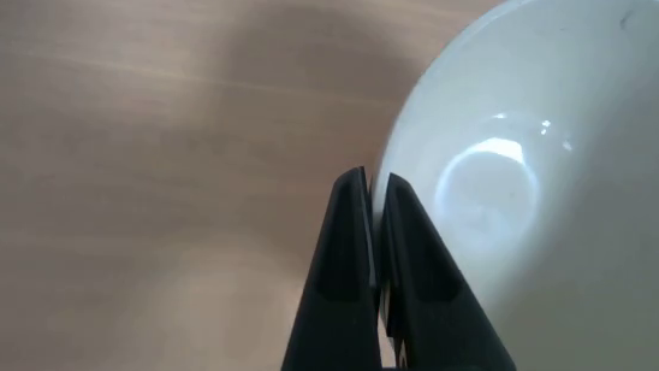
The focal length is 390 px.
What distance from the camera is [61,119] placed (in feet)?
0.490

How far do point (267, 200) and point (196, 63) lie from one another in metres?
0.064

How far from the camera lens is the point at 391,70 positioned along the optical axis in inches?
7.63

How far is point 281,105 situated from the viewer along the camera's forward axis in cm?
16.9

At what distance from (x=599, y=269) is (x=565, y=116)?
6.4 centimetres

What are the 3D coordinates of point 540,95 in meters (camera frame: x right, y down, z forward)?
(0.084, -0.036, 0.153)

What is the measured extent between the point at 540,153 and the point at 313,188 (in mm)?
100

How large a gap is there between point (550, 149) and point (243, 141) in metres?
0.130

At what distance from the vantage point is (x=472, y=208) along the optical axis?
17.0 cm

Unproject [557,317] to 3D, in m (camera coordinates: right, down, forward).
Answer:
(0.093, 0.054, 0.152)

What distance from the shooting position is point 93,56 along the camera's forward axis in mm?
154

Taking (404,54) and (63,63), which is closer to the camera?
(63,63)

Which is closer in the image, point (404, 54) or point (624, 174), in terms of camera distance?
point (624, 174)

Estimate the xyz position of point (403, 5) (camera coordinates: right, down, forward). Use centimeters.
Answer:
(4.0, -9.7, 21.4)

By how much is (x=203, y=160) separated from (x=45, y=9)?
8.2 centimetres

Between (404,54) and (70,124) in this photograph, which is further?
(404,54)

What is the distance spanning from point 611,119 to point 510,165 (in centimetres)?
4.1

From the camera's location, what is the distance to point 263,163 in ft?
0.530

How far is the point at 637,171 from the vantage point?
0.148 metres

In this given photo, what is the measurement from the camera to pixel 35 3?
15.4 cm

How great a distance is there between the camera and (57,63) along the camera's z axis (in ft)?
0.491
